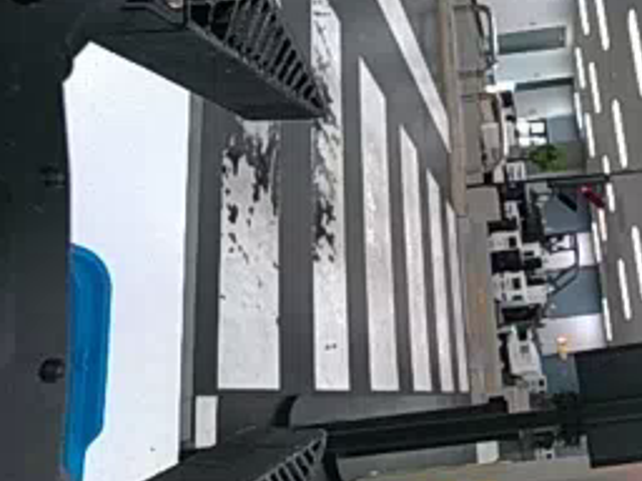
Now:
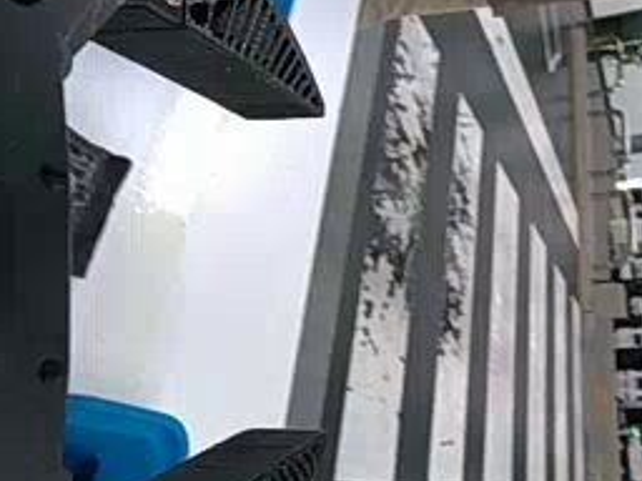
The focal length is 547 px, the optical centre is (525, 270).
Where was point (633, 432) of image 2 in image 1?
[511, 329]
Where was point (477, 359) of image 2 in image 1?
[354, 264]
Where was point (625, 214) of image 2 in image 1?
[496, 117]
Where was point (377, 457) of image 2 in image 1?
[259, 362]
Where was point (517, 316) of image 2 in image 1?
[392, 221]
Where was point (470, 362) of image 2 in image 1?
[347, 267]
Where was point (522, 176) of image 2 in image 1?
[388, 75]
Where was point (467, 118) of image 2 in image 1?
[322, 7]
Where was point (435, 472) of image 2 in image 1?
[320, 374]
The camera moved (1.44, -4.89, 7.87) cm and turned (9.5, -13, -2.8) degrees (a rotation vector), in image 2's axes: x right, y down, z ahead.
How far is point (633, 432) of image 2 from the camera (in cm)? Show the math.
In image 1: (511, 329)
Lens distortion: small
Without the rotation = (511, 329) rotated by (-9.5, 13, 2.8) degrees = (633, 428)
Parallax in y = 428 - 432 = -4 px, too small to triangulate
Depth ≈ 907.2 cm
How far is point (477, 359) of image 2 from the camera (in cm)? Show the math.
In image 1: (354, 264)
Lens distortion: small
Without the rotation = (354, 264) rotated by (-9.5, 13, 2.8) degrees = (481, 349)
Parallax in y = 349 - 359 = -10 px
Pixels from centre = 349 - 270 = 79 px
Depth = (focal length × move down - pixels from centre × move ahead) / parallax = (547 × (-4.89) - 79 × 7.87) / (-10) = (-2674.83 - 621.73) / (-10) = -3296.56 / (-10) = 329.7 cm
